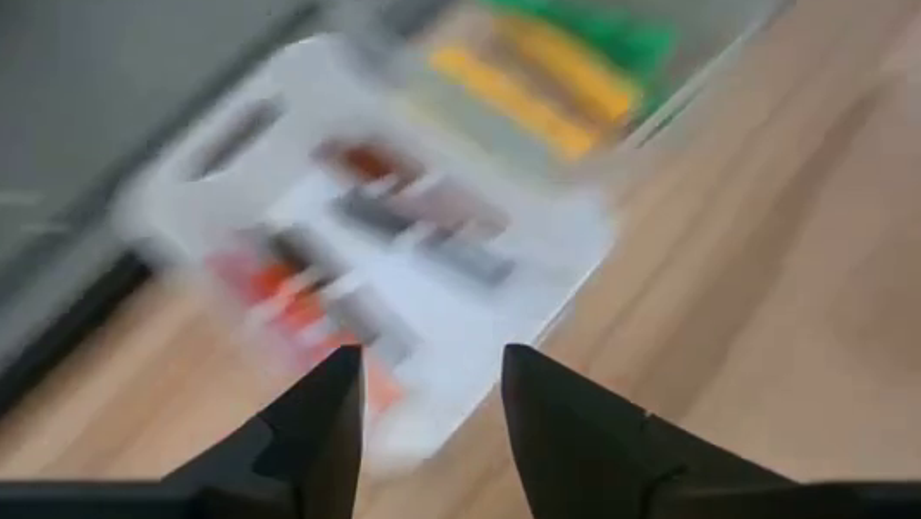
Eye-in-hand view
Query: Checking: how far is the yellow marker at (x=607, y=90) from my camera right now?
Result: Depth: 32.5 centimeters.
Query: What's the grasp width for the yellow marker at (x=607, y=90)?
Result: 2.5 centimeters or so.
